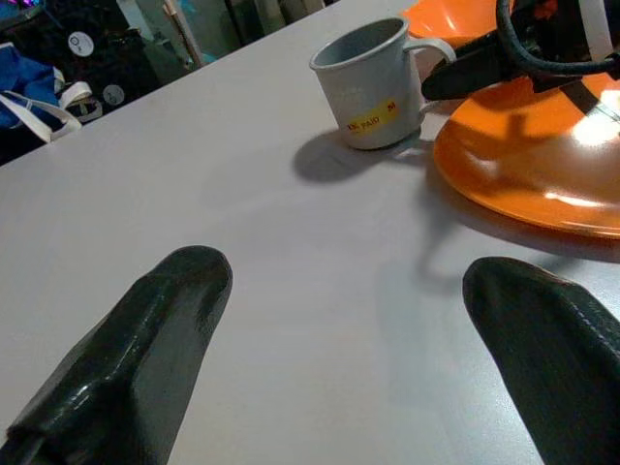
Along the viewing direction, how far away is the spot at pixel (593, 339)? About 6.2 centimetres.
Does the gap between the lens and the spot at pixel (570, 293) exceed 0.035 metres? Yes.
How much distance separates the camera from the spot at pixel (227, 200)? About 34.6 centimetres.
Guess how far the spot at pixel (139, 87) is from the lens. About 89.0 centimetres.
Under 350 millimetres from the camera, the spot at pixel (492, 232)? Yes.
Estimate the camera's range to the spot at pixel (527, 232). About 23.0 centimetres.
